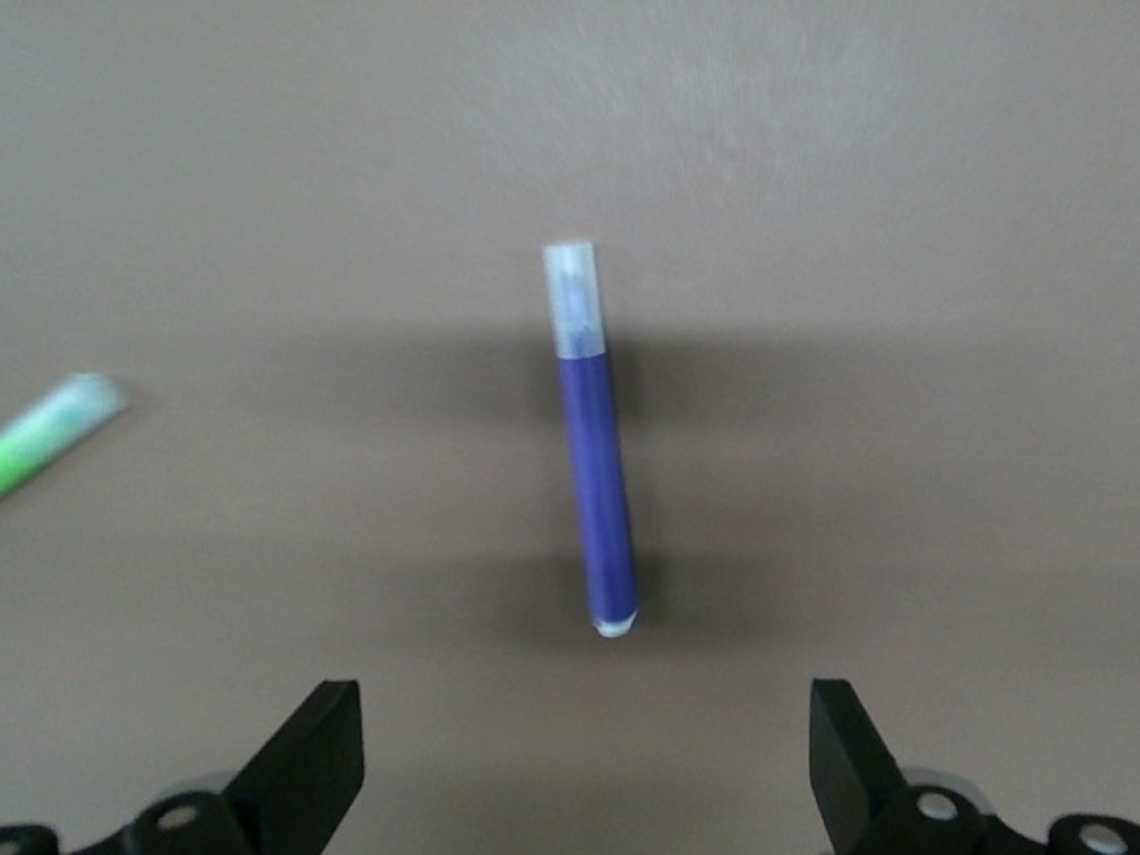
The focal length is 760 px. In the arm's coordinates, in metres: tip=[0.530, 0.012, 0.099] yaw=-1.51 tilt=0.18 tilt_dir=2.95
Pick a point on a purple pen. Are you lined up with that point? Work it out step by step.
Purple pen: pixel (594, 445)
Going straight down, the gripper lands at: (615, 528)
Error right in the picture ≈ -0.006 m
Error up in the picture ≈ 0.028 m
Picture right, in the arm's axes = (cos(yaw), sin(yaw)) = (cos(-1.51), sin(-1.51)) = (0.061, -0.998)
Picture up, in the arm's axes = (-sin(yaw), cos(yaw)) = (0.998, 0.061)
Move = error right × picture right + error up × picture up = -0.006 × (0.061, -0.998) + 0.028 × (0.998, 0.061) = (0.028, 0.008) m
New position = tip + move = (0.530, 0.012) + (0.028, 0.008) = (0.558, 0.020) m
Distance to move = √(0.028² + 0.008²) = 0.029 m
Lined up (within 0.02 m)? 0.029 ≥ 0.02, so no
